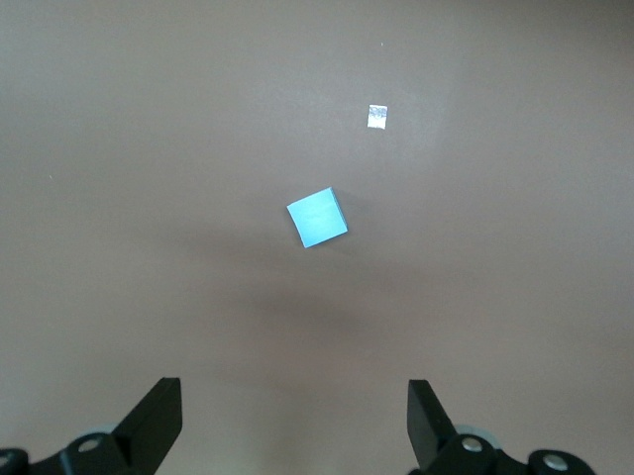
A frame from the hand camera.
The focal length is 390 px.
Guess how far the blue block is from the lens.
a) 50 cm
b) 35 cm

a) 50 cm

In the gripper's own frame, where vertically is the blue block compared with the gripper's line of pointing?
a) down by 6 cm
b) up by 6 cm

b) up by 6 cm

